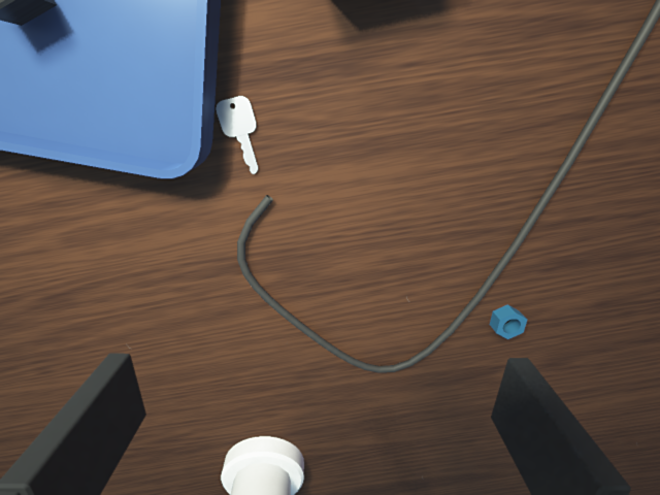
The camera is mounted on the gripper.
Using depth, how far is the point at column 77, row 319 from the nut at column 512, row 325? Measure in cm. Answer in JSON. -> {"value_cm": 39.4}
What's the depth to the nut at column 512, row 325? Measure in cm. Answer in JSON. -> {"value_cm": 31.6}
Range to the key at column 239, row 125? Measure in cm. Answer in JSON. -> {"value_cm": 23.5}
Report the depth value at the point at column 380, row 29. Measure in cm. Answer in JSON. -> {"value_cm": 21.9}
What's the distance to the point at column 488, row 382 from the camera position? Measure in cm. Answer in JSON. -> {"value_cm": 35.2}
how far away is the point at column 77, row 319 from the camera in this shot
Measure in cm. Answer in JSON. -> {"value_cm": 29.6}
